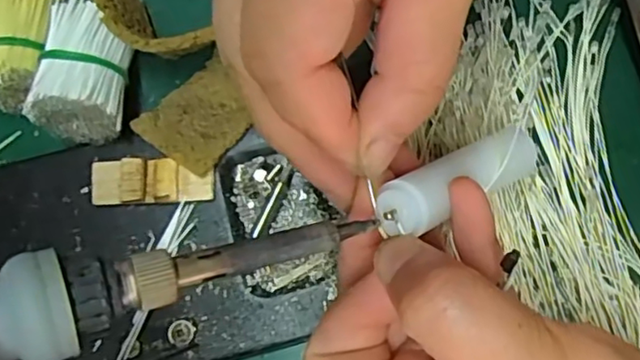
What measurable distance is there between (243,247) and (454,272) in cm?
5.1

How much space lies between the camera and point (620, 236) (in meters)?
0.245

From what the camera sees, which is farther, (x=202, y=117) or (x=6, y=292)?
(x=202, y=117)

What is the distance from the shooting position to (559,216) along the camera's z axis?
249mm

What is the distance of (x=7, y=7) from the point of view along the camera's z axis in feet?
0.866

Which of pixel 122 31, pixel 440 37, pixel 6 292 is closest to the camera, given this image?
pixel 6 292

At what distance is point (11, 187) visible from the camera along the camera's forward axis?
0.269m

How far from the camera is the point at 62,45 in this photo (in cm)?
25.2

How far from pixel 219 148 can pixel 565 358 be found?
0.520ft

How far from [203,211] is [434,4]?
14.1cm

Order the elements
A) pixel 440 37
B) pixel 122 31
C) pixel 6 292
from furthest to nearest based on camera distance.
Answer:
pixel 122 31 → pixel 440 37 → pixel 6 292

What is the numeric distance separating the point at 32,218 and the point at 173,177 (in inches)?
2.42

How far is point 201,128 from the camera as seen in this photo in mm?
258

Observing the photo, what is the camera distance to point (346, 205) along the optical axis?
0.179 m

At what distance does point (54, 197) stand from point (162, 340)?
0.251ft

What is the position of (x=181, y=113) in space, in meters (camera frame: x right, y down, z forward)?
(-0.058, -0.027, 0.262)

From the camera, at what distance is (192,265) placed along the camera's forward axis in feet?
0.477

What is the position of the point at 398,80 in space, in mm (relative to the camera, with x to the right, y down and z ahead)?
(20, -25, 154)

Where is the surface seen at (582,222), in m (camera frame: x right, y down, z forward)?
(0.108, 0.018, 0.247)

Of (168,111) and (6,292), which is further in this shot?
(168,111)

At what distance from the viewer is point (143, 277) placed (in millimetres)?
140

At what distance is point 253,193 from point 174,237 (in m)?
0.036

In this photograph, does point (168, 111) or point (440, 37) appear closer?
point (440, 37)
